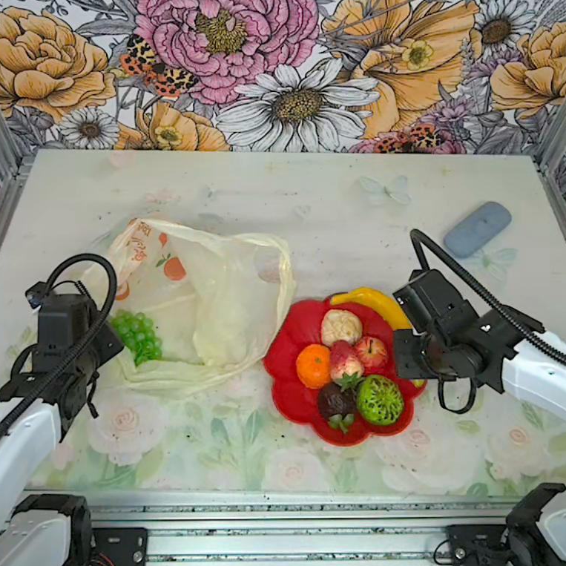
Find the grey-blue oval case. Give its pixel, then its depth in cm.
(481, 226), 108.8 cm
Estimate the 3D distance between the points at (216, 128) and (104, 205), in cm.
28.9
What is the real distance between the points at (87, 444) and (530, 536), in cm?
60.8
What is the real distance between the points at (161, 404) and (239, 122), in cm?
59.5
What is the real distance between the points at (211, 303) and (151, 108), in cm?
48.4
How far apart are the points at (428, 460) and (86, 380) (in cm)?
51.7
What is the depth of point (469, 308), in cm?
65.9
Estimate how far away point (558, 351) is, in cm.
53.8
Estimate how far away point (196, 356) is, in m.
0.919
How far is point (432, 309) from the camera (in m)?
0.657
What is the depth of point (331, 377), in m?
0.851
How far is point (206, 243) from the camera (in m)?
0.848
